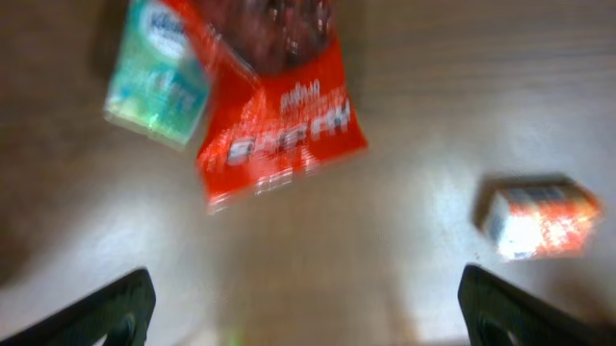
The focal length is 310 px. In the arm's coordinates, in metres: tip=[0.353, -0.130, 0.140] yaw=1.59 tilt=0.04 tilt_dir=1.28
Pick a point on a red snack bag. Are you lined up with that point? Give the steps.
Red snack bag: at (285, 126)
Going straight down, the gripper lands at: (300, 149)
Offset right in the image ≈ -0.009 m
Offset up in the image ≈ 0.015 m
Image right, in the arm's axes = (cos(yaw), sin(yaw)) = (cos(1.59), sin(1.59)) = (-0.019, 1.000)
Image up, in the arm's axes = (-sin(yaw), cos(yaw)) = (-1.000, -0.019)
Move = offset right × image right + offset up × image up = -0.009 × (-0.019, 1.000) + 0.015 × (-1.000, -0.019) = (-0.015, -0.009) m
Target = tip + move = (0.353, -0.130) + (-0.015, -0.009) = (0.338, -0.139) m
Length of the move = √((-0.015)² + (-0.009)²) = 0.017 m
Lined up (within 0.02 m)? 0.017 < 0.02, so yes
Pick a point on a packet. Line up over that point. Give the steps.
Packet: at (159, 86)
Going straight down, the gripper lands at: (300, 149)
Offset right in the image ≈ -0.081 m
Offset up in the image ≈ 0.036 m
Image right, in the arm's axes = (cos(yaw), sin(yaw)) = (cos(1.59), sin(1.59)) = (-0.019, 1.000)
Image up, in the arm's axes = (-sin(yaw), cos(yaw)) = (-1.000, -0.019)
Move = offset right × image right + offset up × image up = -0.081 × (-0.019, 1.000) + 0.036 × (-1.000, -0.019) = (-0.034, -0.082) m
Target = tip + move = (0.353, -0.130) + (-0.034, -0.082) = (0.319, -0.212) m
Length of the move = √((-0.034)² + (-0.082)²) = 0.089 m
Lined up before moving (within 0.02 m)? 0.089 ≥ 0.02, so no
